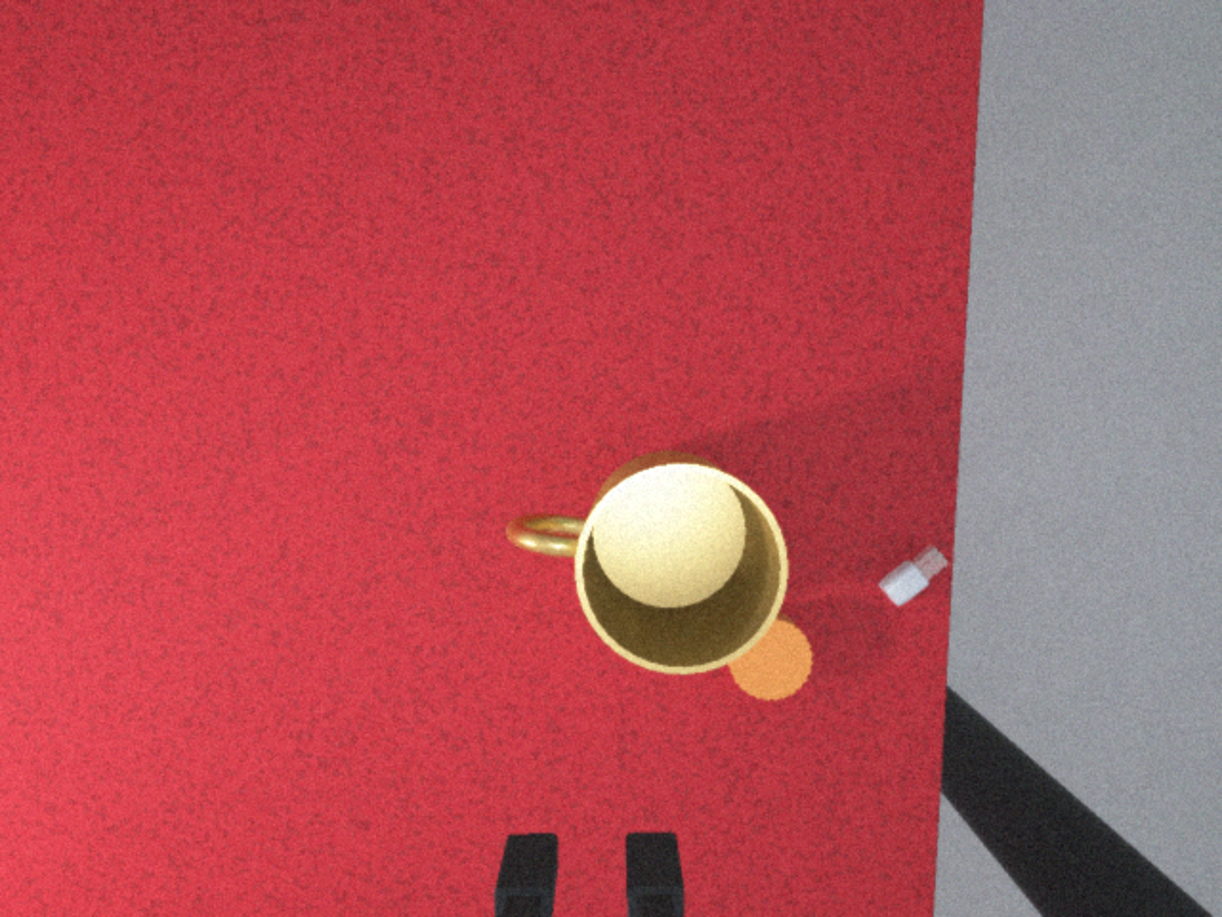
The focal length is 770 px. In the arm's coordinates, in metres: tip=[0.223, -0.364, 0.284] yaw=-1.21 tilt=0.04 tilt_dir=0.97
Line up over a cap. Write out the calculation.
Cap: pixel (774, 661)
Going straight down, the gripper lands at: (615, 568)
Offset right in the picture ≈ 0.084 m
Offset up in the picture ≈ -0.047 m
Picture right, in the arm's axes = (cos(yaw), sin(yaw)) = (cos(-1.21), sin(-1.21)) = (0.353, -0.936)
Picture up, in the arm's axes = (-sin(yaw), cos(yaw)) = (0.936, 0.353)
Move = offset right × picture right + offset up × picture up = 0.084 × (0.353, -0.936) + (-0.047) × (0.936, 0.353) = (-0.014, -0.095) m
New position = tip + move = (0.223, -0.364) + (-0.014, -0.095) = (0.209, -0.459) m
Distance to move = √((-0.014)² + (-0.095)²) = 0.096 m
Lined up before moving (within 0.02 m)? 0.096 ≥ 0.02, so no
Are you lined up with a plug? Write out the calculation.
Plug: pixel (913, 575)
Going straight down, the gripper lands at: (615, 568)
Offset right in the picture ≈ 0.160 m
Offset up in the picture ≈ -0.001 m
Picture right, in the arm's axes = (cos(yaw), sin(yaw)) = (cos(-1.21), sin(-1.21)) = (0.353, -0.936)
Picture up, in the arm's axes = (-sin(yaw), cos(yaw)) = (0.936, 0.353)
Move = offset right × picture right + offset up × picture up = 0.160 × (0.353, -0.936) + (-0.001) × (0.936, 0.353) = (0.056, -0.150) m
New position = tip + move = (0.223, -0.364) + (0.056, -0.150) = (0.279, -0.514) m
Distance to move = √(0.056² + (-0.150)²) = 0.160 m
Lined up (within 0.02 m)? 0.160 ≥ 0.02, so no
